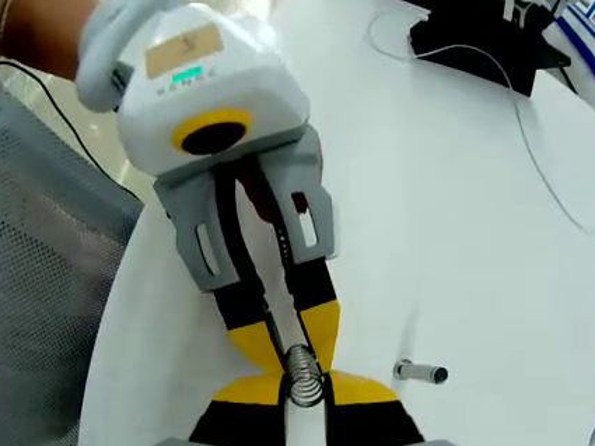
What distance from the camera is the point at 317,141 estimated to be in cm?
13.8

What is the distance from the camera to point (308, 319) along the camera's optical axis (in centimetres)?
14.1

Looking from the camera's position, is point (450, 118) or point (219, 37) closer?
point (219, 37)

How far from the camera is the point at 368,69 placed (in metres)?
0.32

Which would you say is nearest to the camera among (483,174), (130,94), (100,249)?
(130,94)

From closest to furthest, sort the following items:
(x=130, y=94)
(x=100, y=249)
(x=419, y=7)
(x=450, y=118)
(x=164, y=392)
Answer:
(x=130, y=94)
(x=164, y=392)
(x=100, y=249)
(x=450, y=118)
(x=419, y=7)

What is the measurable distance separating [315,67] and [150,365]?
1.129 ft

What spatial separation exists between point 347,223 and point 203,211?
0.13 metres

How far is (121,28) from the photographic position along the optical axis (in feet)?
0.24

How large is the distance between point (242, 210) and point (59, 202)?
0.16 meters

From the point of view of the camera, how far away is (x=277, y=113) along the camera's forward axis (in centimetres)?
9.9

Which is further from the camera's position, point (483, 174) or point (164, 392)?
point (483, 174)

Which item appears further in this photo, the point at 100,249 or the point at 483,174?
the point at 483,174

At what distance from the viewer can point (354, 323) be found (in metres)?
0.21

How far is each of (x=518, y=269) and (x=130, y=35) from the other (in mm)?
338

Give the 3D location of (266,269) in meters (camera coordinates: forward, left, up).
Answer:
(0.221, 0.023, -0.035)

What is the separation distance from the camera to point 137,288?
0.21 m

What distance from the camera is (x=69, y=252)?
201 mm

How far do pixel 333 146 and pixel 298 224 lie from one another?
152 mm

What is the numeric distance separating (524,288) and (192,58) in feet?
1.04

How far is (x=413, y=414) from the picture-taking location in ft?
0.59

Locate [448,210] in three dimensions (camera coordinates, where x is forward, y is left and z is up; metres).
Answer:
(0.251, -0.141, 0.013)

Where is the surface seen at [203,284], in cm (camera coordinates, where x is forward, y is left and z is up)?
(13.9, 4.6, -3.0)
